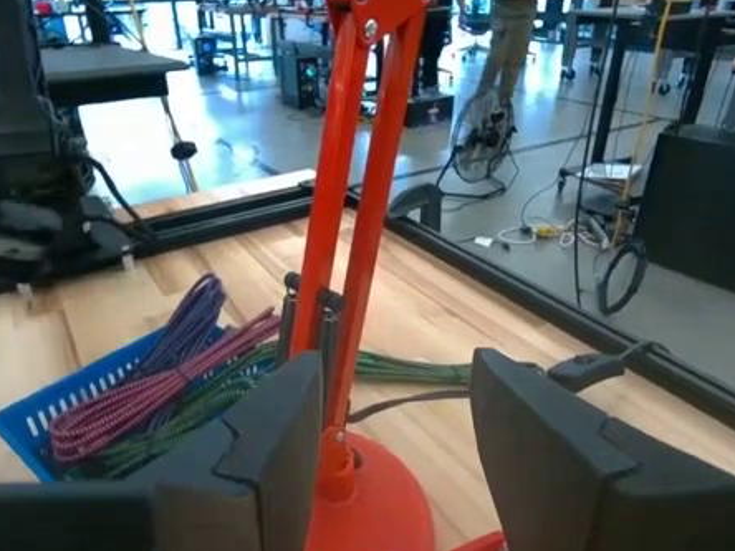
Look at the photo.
less depth (point x=388, y=7 vs point x=80, y=315): point x=388, y=7
farther from viewpoint point x=732, y=52 vs point x=254, y=523: point x=732, y=52
point x=55, y=348 z distance from camera: 482 mm
camera range to point x=336, y=171: 217 mm
camera-to-point x=704, y=53 distance: 2523 mm
